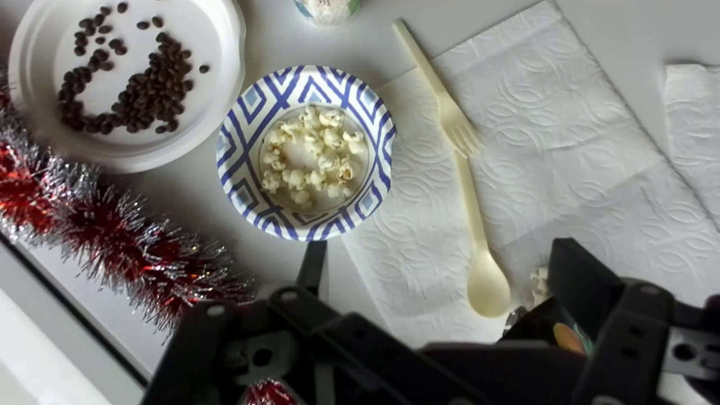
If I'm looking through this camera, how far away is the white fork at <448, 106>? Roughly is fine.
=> 15 inches
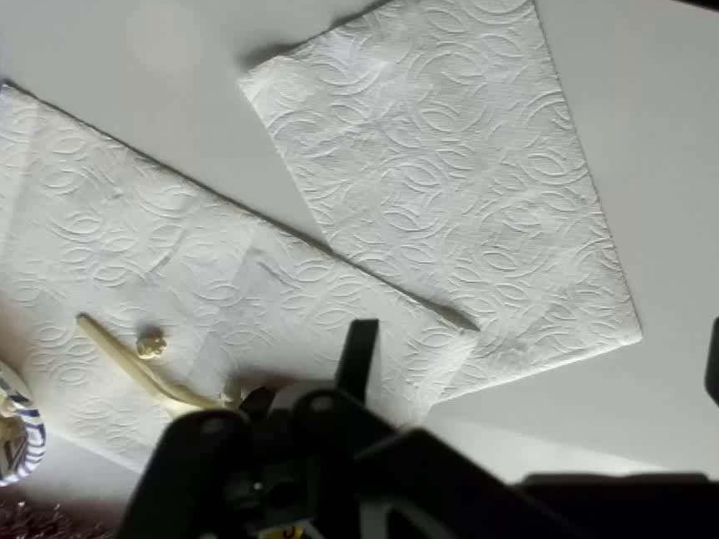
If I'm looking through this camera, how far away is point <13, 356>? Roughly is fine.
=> 21 inches
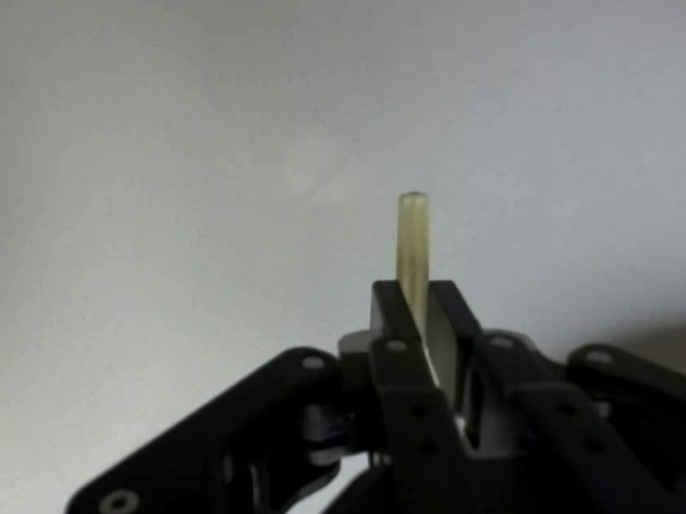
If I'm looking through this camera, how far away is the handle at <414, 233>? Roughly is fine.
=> 6 inches
